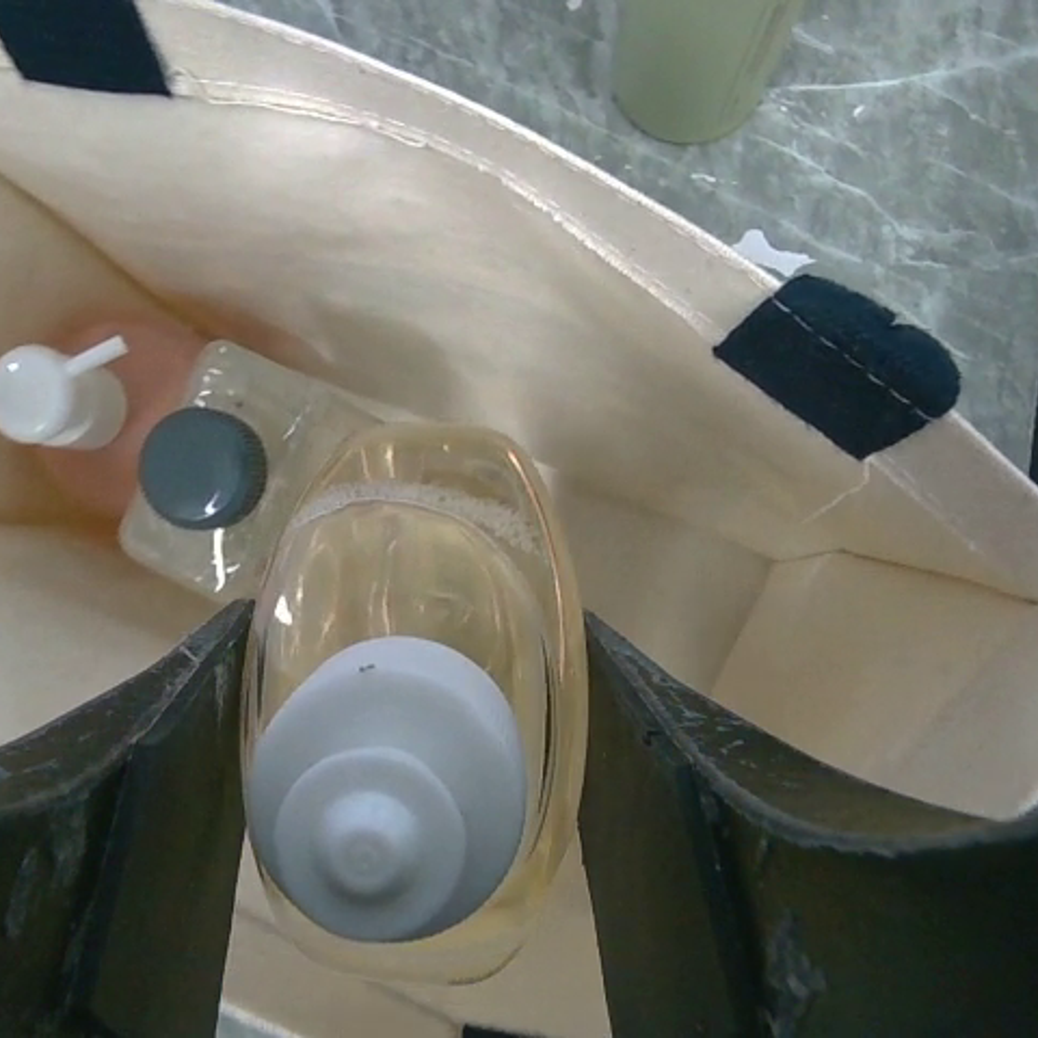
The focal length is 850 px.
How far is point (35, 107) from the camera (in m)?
0.21
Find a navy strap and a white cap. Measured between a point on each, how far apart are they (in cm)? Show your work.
Navy strap: at (87, 44), depth ≈ 18.5 cm
White cap: at (383, 788), depth ≈ 9.0 cm
Offset in the image plane ≈ 15.1 cm
Depth offset = 18.5 − 9.0 = 9.5 cm
Straight-line distance = √(offset in the image plane² + depth offset²) = √(15.1² + 9.5²) = 17.8 cm
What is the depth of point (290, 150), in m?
0.20
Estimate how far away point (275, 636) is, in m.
0.12
